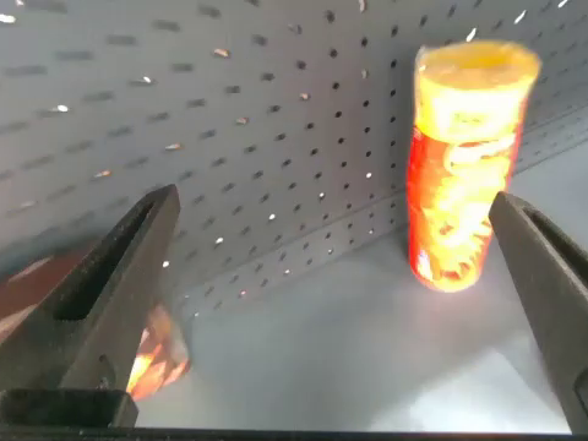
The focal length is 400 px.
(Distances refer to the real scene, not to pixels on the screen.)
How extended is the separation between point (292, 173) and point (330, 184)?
0.044 metres

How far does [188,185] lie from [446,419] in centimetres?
26.3

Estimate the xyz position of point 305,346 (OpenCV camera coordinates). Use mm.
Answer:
(11, 113, 358)

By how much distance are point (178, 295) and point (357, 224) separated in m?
0.186

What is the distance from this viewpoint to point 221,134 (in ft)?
0.908

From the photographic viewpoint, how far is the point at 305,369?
34.2 centimetres

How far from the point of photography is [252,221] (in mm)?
343

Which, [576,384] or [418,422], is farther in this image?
[418,422]

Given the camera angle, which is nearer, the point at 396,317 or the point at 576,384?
the point at 576,384

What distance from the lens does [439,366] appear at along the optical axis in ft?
1.074

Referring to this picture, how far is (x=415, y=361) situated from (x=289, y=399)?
0.363 feet

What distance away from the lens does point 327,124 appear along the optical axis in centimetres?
31.2

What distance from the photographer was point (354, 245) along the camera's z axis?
1.394ft

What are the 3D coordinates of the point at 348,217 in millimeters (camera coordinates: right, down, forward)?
(54, -3, 395)

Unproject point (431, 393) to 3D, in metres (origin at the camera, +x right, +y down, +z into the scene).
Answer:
(0.111, 0.139, 0.314)

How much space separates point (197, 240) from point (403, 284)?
201mm

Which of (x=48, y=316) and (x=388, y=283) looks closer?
(x=48, y=316)

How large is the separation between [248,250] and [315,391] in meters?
0.133

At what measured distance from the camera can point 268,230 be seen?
1.180 feet

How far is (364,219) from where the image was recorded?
407 mm

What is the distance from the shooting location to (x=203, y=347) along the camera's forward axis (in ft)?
1.211
